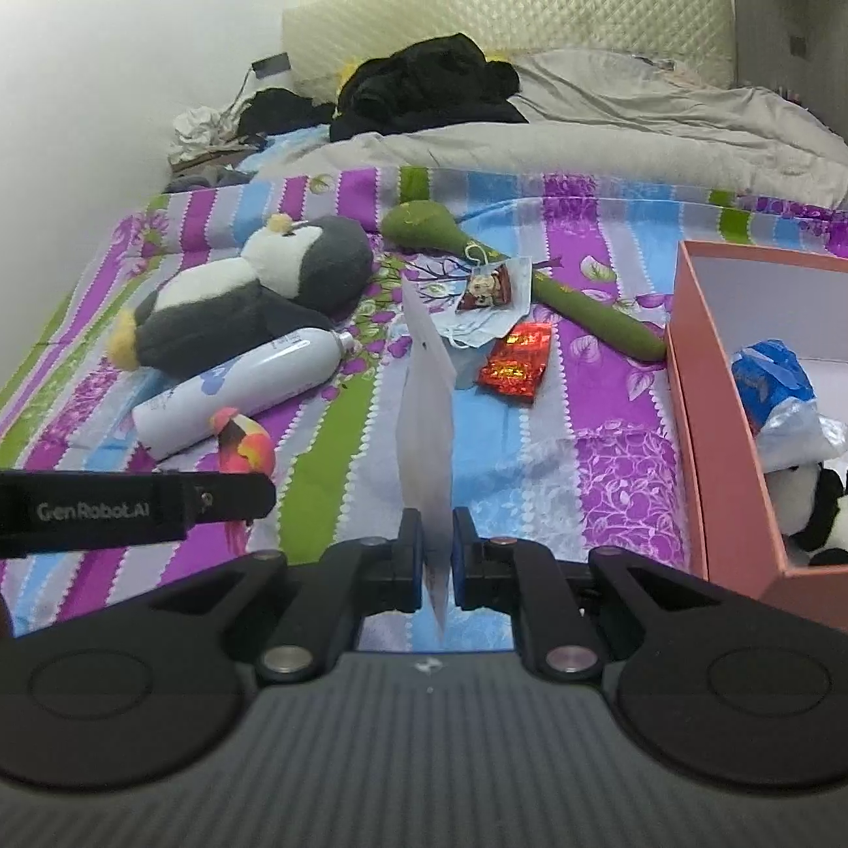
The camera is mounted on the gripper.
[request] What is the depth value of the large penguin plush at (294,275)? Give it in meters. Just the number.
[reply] 0.49
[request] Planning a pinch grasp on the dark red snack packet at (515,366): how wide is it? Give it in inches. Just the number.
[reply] 2
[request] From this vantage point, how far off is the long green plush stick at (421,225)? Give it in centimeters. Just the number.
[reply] 62
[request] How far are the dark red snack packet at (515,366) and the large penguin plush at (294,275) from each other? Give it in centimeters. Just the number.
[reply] 25
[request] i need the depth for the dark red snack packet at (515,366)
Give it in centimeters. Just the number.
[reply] 43
